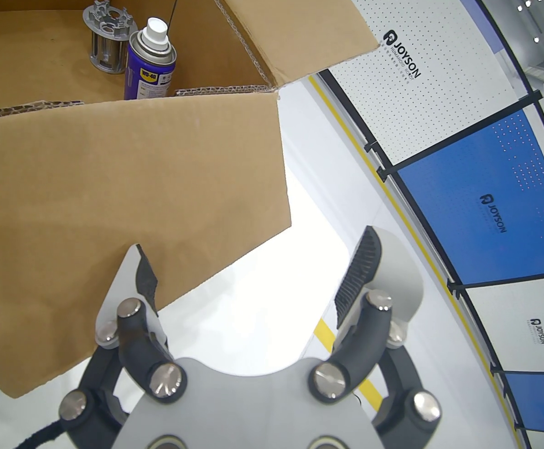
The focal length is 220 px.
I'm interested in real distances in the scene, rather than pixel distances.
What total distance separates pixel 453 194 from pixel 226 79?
2445 mm

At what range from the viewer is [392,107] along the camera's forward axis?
193.0 centimetres

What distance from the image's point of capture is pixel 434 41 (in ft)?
5.06

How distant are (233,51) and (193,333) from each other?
0.944ft

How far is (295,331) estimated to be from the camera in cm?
31.7

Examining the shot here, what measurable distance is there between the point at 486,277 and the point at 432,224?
28.86 inches

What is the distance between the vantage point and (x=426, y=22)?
150.3 centimetres

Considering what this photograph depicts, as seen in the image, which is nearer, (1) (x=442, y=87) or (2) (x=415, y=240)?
(1) (x=442, y=87)

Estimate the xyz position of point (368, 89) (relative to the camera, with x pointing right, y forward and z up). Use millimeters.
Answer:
(845, 1951, 1184)

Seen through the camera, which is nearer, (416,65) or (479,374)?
(416,65)

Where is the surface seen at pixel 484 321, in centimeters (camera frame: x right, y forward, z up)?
(232.8, 243.3, -106.2)

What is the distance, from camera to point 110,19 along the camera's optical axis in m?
0.21

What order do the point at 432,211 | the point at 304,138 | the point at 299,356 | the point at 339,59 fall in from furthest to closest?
the point at 432,211 → the point at 304,138 → the point at 299,356 → the point at 339,59

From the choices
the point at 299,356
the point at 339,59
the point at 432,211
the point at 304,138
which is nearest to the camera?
the point at 339,59

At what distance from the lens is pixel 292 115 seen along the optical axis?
161.5 centimetres

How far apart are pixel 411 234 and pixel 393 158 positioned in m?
0.76

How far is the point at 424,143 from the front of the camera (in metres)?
1.94

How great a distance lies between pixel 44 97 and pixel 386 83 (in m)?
2.29

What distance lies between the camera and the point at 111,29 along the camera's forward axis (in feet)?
0.69

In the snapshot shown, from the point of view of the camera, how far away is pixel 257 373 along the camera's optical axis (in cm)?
26.9

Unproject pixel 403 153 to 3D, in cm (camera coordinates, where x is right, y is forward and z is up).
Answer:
(120.4, 208.3, 63.8)

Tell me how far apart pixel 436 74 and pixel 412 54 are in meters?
0.23
